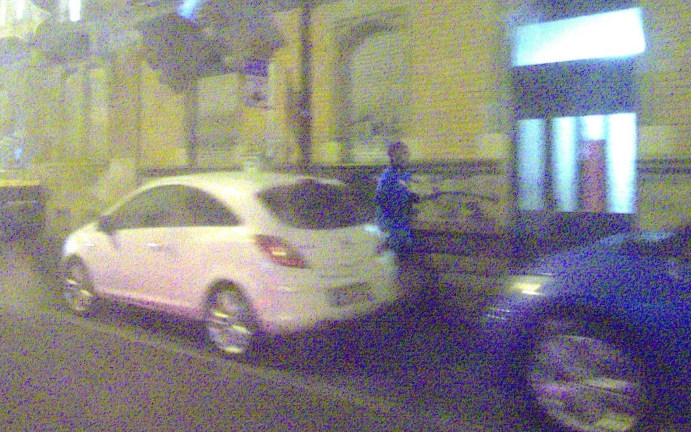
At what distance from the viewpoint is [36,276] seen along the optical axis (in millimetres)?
9566

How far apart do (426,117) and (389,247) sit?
10.8 feet

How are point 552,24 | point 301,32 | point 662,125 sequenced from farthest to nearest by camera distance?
point 301,32 → point 552,24 → point 662,125

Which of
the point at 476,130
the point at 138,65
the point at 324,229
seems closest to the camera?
the point at 324,229

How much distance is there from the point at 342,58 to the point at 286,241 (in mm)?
5277

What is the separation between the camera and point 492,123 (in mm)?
8125

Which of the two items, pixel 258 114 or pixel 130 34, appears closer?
pixel 258 114

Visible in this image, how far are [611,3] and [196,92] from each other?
23.8ft

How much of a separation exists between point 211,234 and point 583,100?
15.5ft

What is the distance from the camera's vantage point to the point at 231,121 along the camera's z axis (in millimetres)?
11233

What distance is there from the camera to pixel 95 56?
1297 cm

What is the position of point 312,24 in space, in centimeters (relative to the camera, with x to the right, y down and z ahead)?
(-51, -286, 982)

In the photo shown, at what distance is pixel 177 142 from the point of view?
11.9m

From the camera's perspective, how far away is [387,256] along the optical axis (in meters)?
5.74

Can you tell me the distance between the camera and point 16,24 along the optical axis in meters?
16.6

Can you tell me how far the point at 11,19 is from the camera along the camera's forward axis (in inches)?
652

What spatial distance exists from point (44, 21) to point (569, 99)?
1256 centimetres

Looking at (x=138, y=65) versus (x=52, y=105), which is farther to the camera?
(x=52, y=105)

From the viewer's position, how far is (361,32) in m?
9.52

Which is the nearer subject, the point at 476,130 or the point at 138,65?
the point at 476,130

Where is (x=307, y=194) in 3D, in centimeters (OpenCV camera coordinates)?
(-31, -18, 524)

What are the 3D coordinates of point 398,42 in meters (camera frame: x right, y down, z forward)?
(0.75, -2.41, 9.16)

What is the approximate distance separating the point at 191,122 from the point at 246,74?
267 cm
